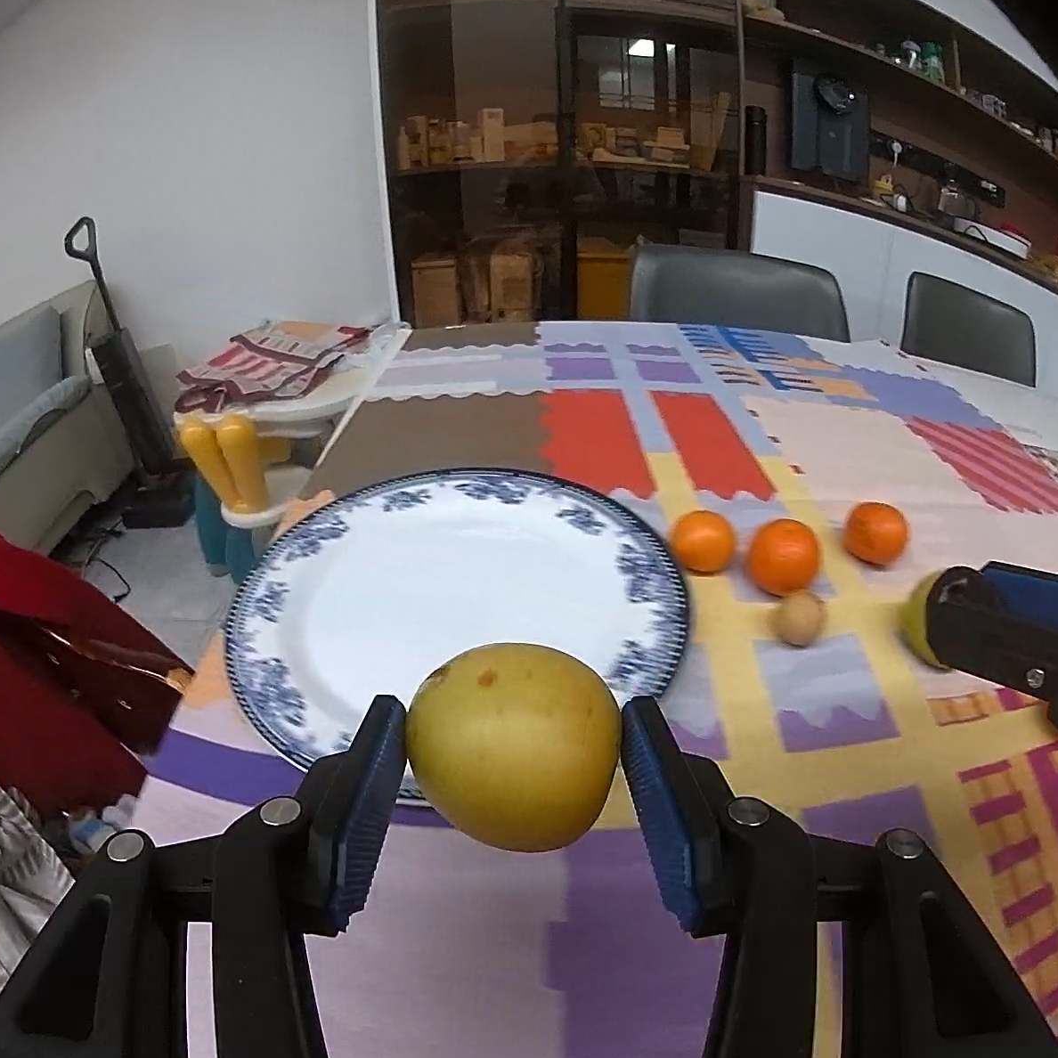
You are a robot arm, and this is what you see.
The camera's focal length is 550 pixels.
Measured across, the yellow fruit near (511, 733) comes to 4.5 cm.
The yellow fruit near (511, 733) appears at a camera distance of 10.0 cm.
